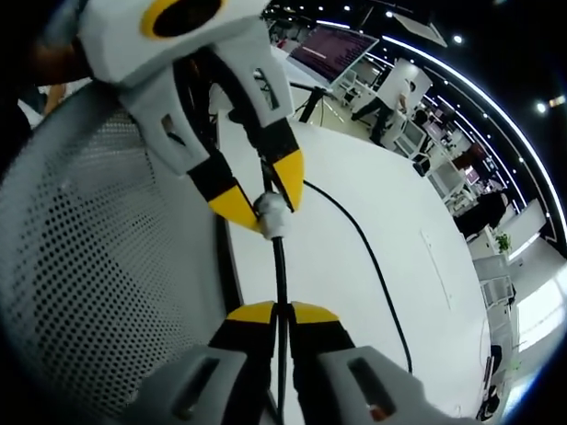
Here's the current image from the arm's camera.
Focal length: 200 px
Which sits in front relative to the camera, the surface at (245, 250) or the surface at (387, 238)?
When the surface at (245, 250) and the surface at (387, 238) are compared by distance to the camera, the closer is the surface at (245, 250).
